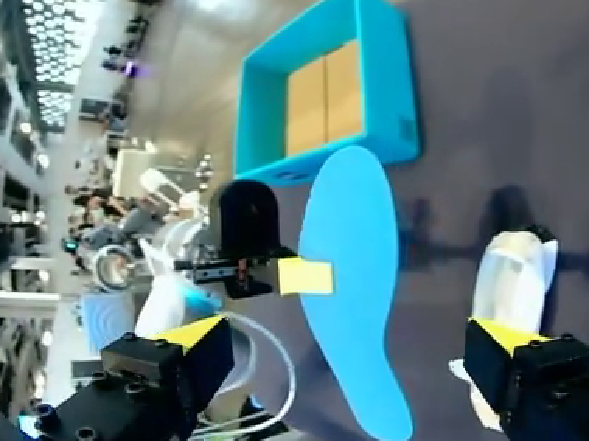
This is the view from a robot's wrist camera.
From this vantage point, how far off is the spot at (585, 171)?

The camera is 29.1 cm from the spot at (585, 171).

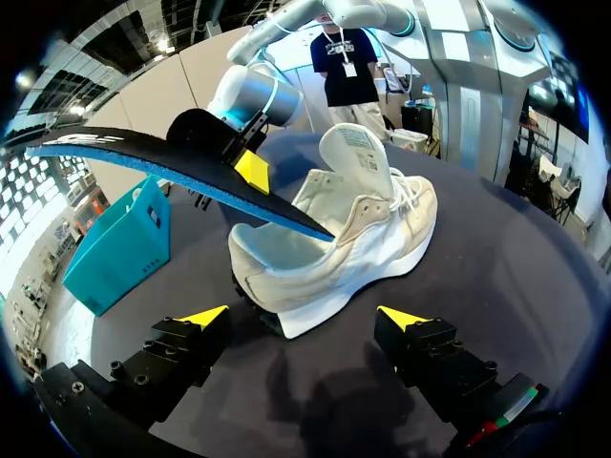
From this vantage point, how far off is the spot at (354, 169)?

The camera is 19.7 cm from the spot at (354, 169).

